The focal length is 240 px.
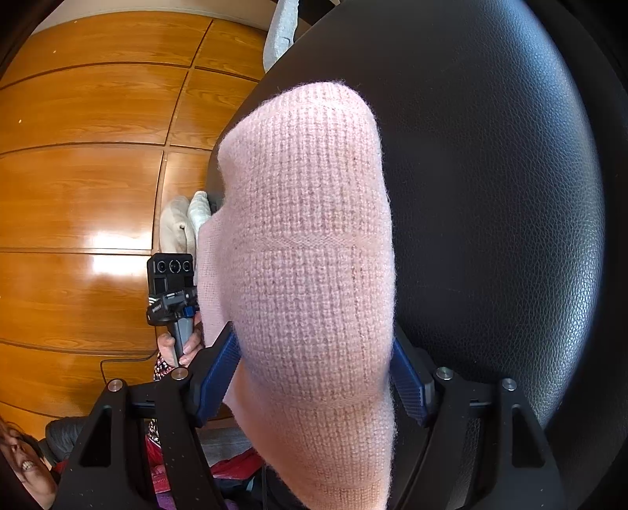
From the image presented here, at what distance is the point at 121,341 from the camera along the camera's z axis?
2.257ft

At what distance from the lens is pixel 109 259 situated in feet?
2.111

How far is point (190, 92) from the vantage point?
0.691 m

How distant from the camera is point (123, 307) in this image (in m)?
0.688

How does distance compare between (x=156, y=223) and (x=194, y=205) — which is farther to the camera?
(x=156, y=223)

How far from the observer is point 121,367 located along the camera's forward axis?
0.687m

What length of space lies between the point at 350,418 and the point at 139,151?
0.963 metres

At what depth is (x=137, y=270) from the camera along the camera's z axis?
2.338ft

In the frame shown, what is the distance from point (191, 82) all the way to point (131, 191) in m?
0.498

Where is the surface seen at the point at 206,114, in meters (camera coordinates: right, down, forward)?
(-0.407, -0.573, 0.753)

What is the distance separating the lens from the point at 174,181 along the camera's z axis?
0.746 m

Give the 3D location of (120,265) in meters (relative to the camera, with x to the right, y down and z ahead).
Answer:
(-0.682, 0.017, 0.671)

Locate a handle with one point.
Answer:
[182, 335]

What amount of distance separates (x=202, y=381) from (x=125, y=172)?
2.994ft

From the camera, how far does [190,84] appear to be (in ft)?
2.235

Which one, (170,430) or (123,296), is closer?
(170,430)

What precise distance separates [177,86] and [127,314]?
90.7cm

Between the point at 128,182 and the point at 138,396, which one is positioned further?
the point at 128,182
